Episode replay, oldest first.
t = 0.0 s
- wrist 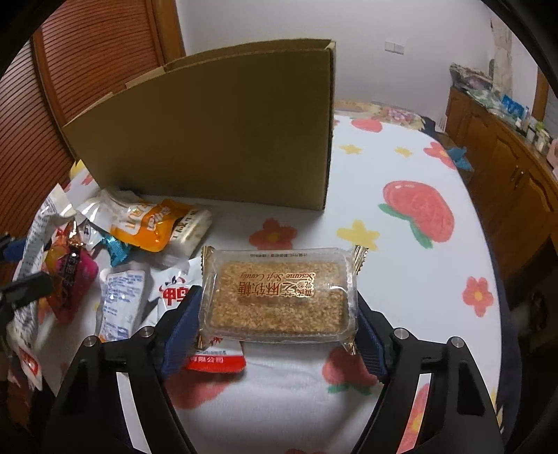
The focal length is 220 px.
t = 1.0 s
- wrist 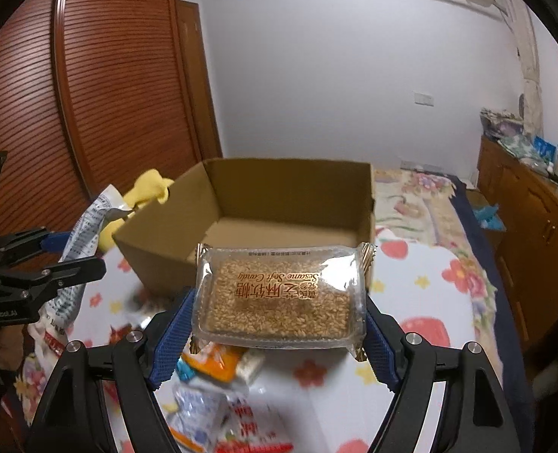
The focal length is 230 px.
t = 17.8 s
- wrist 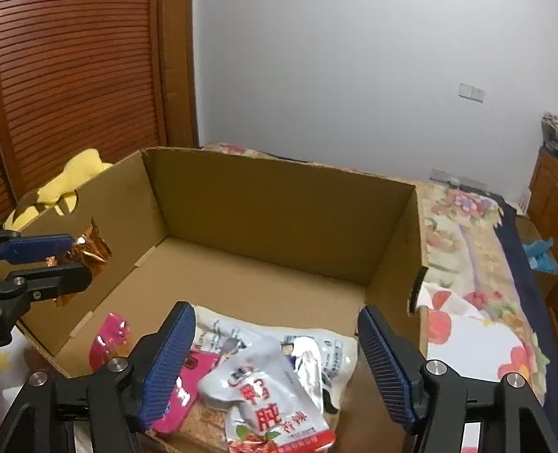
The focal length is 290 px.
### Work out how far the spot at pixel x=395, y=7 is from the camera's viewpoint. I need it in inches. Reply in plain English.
Around 50.2 inches.

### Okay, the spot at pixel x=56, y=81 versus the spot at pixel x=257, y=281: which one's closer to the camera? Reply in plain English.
The spot at pixel x=257, y=281 is nearer.

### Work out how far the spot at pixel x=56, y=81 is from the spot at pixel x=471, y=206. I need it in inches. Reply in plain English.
Roughly 61.1 inches in a straight line.

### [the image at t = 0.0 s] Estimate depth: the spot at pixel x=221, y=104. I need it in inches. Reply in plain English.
Depth: 4.3 inches.

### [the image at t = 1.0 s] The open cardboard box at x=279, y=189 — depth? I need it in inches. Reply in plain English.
The depth is 15.5 inches.

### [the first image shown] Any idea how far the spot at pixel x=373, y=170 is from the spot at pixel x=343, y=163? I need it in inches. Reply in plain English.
About 1.3 inches.

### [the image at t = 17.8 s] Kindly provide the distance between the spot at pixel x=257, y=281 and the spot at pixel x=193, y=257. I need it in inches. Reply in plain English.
Looks like 3.5 inches.

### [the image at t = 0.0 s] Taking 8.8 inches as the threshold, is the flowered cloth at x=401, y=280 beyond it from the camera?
No

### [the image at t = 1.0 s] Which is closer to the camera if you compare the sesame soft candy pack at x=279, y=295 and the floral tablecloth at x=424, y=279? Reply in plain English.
The sesame soft candy pack is closer to the camera.

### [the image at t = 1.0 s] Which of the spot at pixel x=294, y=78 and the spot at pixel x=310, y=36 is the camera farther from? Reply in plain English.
It's the spot at pixel x=294, y=78.

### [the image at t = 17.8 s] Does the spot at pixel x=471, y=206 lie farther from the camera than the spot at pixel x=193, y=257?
Yes

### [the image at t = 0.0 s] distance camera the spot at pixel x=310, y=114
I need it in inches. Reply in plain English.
Somewhere near 4.1 inches.

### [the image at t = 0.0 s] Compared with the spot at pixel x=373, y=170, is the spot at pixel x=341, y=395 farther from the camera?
No

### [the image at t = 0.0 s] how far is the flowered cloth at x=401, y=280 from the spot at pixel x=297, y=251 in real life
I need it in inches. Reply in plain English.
approx 3.1 inches

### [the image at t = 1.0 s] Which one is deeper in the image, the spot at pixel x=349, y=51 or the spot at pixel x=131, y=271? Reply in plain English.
I think the spot at pixel x=349, y=51.

